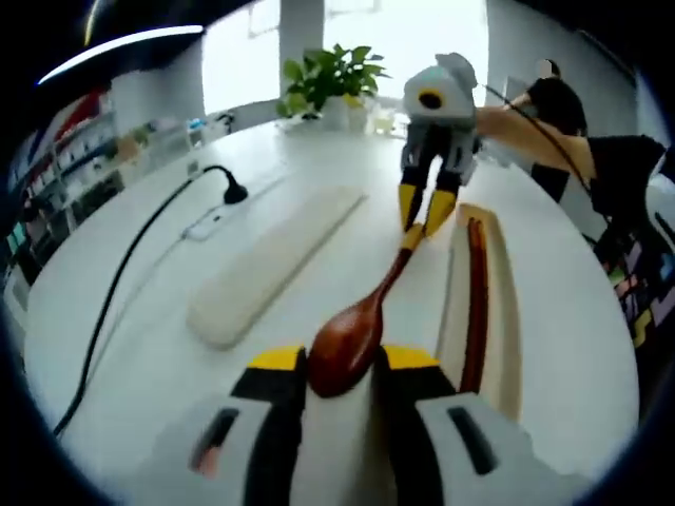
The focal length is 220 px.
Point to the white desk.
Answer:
(158, 348)

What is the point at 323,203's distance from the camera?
0.26m

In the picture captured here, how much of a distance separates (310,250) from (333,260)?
0.079 feet

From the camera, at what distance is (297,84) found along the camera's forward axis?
2.076 feet

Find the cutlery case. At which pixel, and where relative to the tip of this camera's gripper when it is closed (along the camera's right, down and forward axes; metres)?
(506, 316), offset (0.129, 0.001, 0.007)

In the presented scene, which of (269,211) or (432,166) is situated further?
(432,166)

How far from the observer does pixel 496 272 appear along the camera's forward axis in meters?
0.17

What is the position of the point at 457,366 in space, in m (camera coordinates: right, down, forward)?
(0.069, 0.071, 0.108)

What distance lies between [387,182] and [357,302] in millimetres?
219

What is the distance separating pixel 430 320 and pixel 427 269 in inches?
2.02

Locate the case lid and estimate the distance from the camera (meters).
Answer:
[268, 264], 0.178 meters

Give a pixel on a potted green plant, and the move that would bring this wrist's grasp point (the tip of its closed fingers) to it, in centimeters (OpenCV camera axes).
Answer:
[332, 79], offset (-3.7, -65.9, 49.1)

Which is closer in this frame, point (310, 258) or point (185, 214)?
point (310, 258)

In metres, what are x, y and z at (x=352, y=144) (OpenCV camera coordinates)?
(0.022, -0.263, 0.509)

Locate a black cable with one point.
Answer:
[114,286]

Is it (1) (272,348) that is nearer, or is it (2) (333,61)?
(1) (272,348)

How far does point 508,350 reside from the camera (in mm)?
110

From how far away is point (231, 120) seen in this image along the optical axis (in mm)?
2317

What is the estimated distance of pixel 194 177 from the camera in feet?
0.64

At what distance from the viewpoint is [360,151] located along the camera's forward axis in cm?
46.0

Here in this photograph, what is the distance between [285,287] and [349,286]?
48 mm

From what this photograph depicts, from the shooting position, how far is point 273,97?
2301 mm

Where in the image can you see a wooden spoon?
[353,327]
